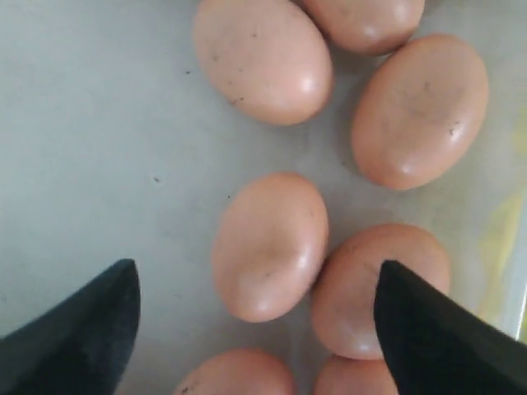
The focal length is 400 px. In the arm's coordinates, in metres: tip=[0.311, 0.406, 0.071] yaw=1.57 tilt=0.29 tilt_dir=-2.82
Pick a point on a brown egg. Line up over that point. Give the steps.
Brown egg: pixel (420, 115)
Where the gripper would land: (264, 267)
Error right in the picture ~ 0.050 m
Error up in the picture ~ 0.052 m
Picture right, in the arm's axes = (cos(yaw), sin(yaw)) = (cos(1.57), sin(1.57)) = (0.001, 1.000)
Picture up, in the arm's axes = (-sin(yaw), cos(yaw)) = (-1.000, 0.001)
Move = error right * picture right + error up * picture up = 0.050 * (0.001, 1.000) + 0.052 * (-1.000, 0.001) = (-0.052, 0.050) m
Goal = tip + move = (0.311, 0.406) + (-0.052, 0.050) = (0.259, 0.456) m
Length of the move = sqrt((-0.052)**2 + 0.050**2) = 0.072 m
Lined up before the move (within 0.02 m)? 0.072 >= 0.02, so no
